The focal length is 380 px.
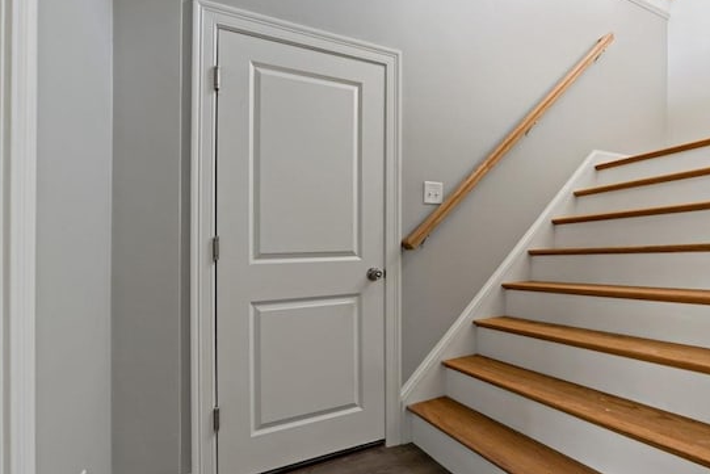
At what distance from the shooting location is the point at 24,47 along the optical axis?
0.73m

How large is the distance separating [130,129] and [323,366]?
122cm

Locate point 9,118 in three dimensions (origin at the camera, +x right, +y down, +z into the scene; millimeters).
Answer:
(-580, -198, 691)

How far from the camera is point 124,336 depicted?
1.40m

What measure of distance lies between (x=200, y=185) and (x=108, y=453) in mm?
994

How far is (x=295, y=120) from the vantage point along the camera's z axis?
1.72 metres

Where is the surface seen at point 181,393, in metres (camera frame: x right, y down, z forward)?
(-0.66, 0.60, 1.48)

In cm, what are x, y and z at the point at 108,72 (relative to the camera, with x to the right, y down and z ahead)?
(-83, -55, 138)

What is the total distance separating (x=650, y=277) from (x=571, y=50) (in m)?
1.72

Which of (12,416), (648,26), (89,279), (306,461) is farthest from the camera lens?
(648,26)

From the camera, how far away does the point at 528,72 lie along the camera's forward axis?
7.94 ft

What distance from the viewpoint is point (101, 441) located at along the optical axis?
1261 millimetres

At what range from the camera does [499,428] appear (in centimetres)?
161

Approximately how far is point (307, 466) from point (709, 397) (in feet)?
5.05

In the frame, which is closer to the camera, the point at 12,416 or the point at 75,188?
the point at 12,416

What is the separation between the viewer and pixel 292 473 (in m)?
1.64

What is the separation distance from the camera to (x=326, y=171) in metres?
1.78

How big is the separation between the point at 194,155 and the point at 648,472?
1.89m

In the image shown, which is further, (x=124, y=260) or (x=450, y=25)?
(x=450, y=25)

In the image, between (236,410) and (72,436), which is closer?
(72,436)

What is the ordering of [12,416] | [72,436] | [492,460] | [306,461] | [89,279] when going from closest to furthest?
[12,416]
[72,436]
[89,279]
[492,460]
[306,461]

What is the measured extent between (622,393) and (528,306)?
72 centimetres

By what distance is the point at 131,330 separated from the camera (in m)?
1.41
